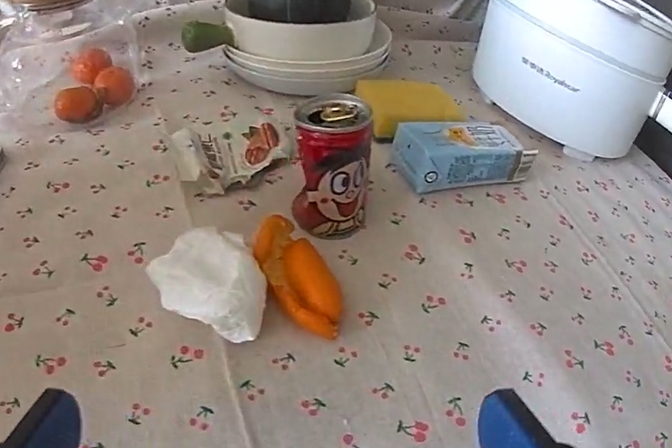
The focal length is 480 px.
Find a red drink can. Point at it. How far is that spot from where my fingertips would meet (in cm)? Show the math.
Where the fingertips would meet: pixel (277, 384), depth ≈ 13.1 cm
Red drink can: pixel (331, 170), depth ≈ 27.3 cm
Ahead = object depth − fingertip depth = 27.3 − 13.1 = 14.2 cm
Right of the fingertips ≈ 3.2 cm
Down from the fingertips ≈ -8.8 cm
Straight-line distance = √(ahead² + right² + down²) = √(14.2² + 3.2² + (-8.8)²) = 17.0 cm
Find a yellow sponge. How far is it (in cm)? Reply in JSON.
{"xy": [407, 101], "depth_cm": 38.0}
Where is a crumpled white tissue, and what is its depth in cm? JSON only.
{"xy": [214, 282], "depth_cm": 24.2}
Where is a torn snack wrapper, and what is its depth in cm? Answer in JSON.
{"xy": [230, 151], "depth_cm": 35.6}
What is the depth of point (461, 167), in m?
0.329
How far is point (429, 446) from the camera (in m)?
0.223
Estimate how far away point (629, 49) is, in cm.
31.4
